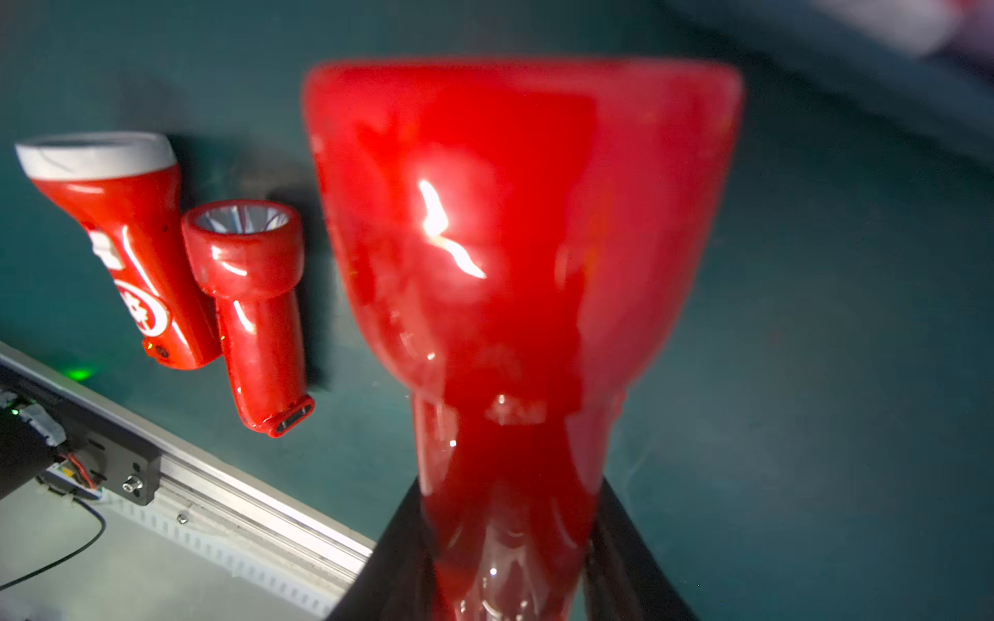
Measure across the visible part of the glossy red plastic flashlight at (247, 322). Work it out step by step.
Real size: about 11.4 cm
Opposite edges: (240, 200), (255, 430)
Size in the image = sqrt((255 - 240)^2 + (430 - 200)^2) = 230 px
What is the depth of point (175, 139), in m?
0.176
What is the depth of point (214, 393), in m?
0.245
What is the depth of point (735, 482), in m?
0.201
